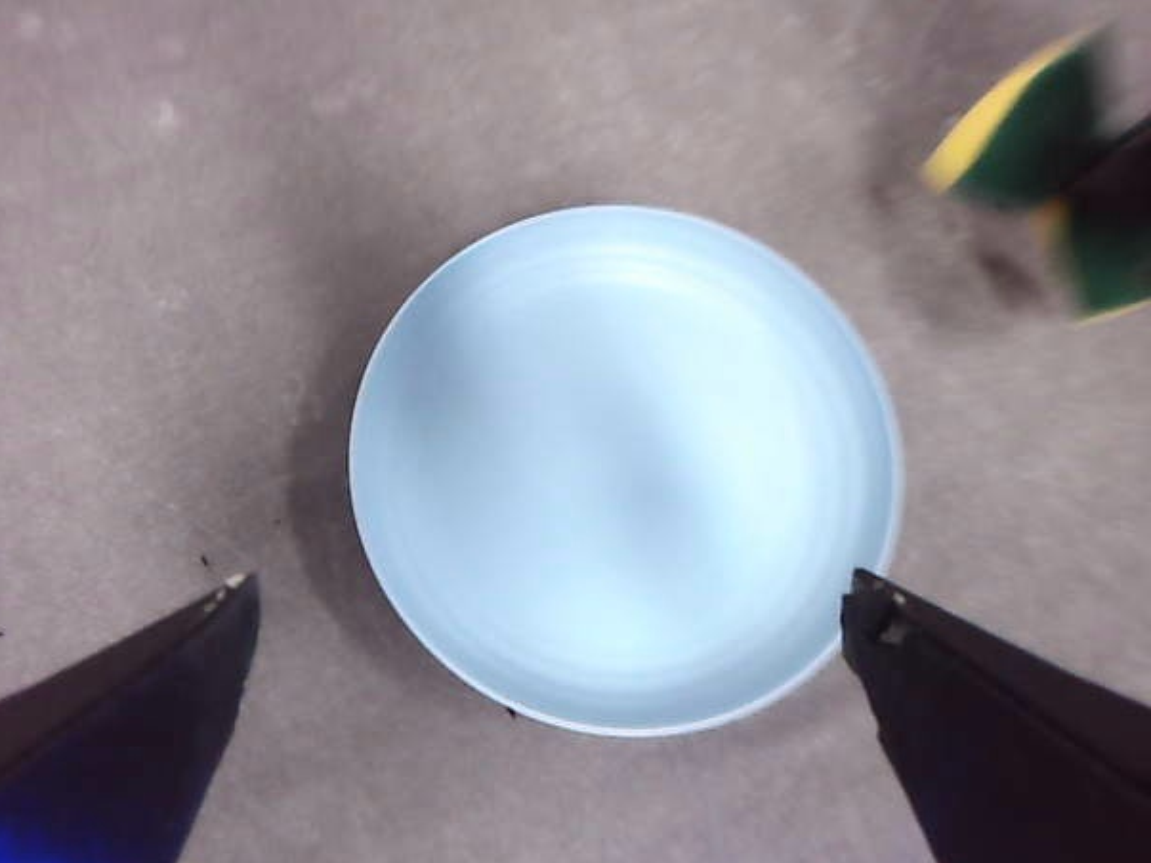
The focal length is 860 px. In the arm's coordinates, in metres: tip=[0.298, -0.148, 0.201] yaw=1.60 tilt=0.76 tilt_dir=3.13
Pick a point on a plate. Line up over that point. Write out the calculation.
Plate: pixel (627, 449)
Spot straight below the gripper: (536, 708)
Offset right in the image ≈ 0.036 m
Offset up in the image ≈ 0.099 m
Image right, in the arm's axes = (cos(yaw), sin(yaw)) = (cos(1.60), sin(1.60)) = (-0.029, 1.000)
Image up, in the arm's axes = (-sin(yaw), cos(yaw)) = (-1.000, -0.029)
Move = offset right · image right + offset up · image up = 0.036 · (-0.029, 1.000) + 0.099 · (-1.000, -0.029) = (-0.100, 0.033) m
Goal = tip + move = (0.298, -0.148) + (-0.100, 0.033) = (0.198, -0.115) m
Length of the move = √((-0.100)² + 0.033²) = 0.105 m
Already lined up (within 0.02 m)? 0.105 ≥ 0.02, so no
